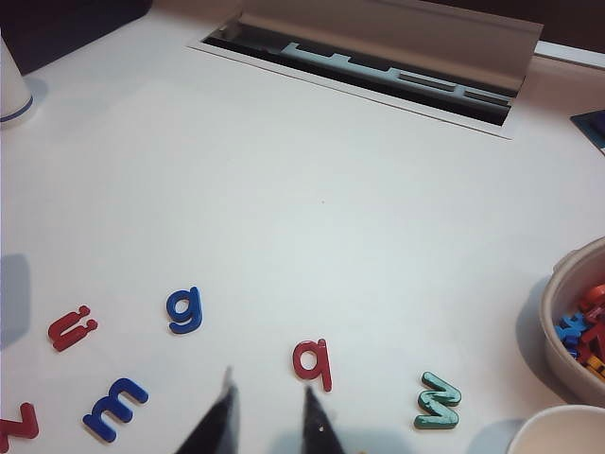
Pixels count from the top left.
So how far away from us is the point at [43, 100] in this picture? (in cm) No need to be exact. 48 cm from the camera.
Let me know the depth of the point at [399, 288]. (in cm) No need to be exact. About 31 cm.
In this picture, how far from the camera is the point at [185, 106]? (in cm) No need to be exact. Close to 46 cm.
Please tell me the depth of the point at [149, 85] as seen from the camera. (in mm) I'd say 490 mm.
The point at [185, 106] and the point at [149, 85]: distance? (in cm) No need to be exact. Looks like 6 cm.
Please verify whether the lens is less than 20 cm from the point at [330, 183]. no
